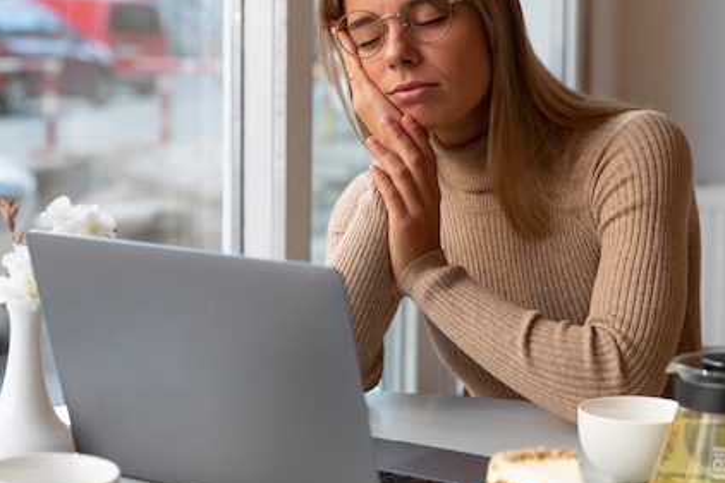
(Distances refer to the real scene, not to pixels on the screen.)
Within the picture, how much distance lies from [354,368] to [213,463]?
184 millimetres

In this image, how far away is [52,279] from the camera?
111 cm

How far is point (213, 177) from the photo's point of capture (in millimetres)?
1961

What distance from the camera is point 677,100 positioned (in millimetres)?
3540

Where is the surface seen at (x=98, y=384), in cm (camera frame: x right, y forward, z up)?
(-21, 112, -12)

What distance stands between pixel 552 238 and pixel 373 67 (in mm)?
288

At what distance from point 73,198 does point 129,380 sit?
2.07 feet

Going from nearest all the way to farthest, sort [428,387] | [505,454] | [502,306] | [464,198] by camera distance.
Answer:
[505,454] → [502,306] → [464,198] → [428,387]

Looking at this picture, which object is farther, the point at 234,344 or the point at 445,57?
the point at 445,57

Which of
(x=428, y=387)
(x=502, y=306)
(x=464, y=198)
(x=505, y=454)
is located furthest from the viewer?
(x=428, y=387)

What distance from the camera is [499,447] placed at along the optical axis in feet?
4.27

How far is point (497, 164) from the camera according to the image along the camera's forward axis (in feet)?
5.22

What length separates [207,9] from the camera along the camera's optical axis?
191 centimetres

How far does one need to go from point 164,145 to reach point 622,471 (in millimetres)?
919

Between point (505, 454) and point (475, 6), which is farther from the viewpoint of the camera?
point (475, 6)

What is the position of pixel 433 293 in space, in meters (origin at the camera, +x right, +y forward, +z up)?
(0.08, 1.45, -0.05)

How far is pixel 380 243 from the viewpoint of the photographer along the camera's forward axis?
156 centimetres

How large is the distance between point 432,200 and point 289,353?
1.81 ft

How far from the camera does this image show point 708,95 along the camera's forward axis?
3497 mm

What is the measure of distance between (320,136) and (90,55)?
625mm

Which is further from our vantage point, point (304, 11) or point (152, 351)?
point (304, 11)

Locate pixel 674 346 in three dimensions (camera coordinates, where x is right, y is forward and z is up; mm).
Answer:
(321, 1408, -108)

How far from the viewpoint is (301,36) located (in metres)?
1.88
